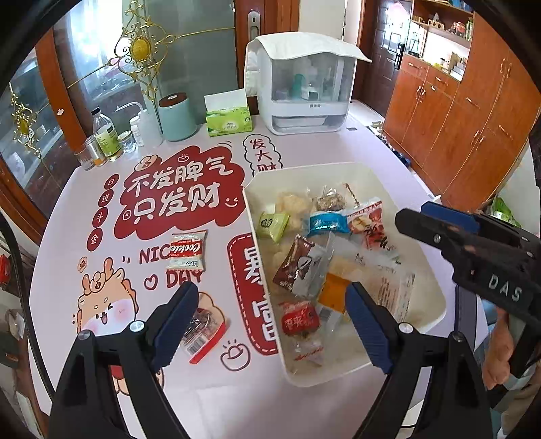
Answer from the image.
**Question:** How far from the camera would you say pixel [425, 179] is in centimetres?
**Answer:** 149.5 centimeters

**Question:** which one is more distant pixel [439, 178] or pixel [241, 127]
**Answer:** pixel [439, 178]

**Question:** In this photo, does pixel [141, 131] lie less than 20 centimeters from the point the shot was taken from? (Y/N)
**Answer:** N

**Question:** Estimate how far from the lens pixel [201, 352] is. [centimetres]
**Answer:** 25.5 centimeters

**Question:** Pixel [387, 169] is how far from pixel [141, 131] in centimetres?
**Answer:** 72.4 centimeters

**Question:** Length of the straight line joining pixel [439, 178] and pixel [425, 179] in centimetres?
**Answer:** 17.5 centimeters

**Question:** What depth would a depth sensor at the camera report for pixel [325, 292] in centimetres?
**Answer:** 26.2 centimeters

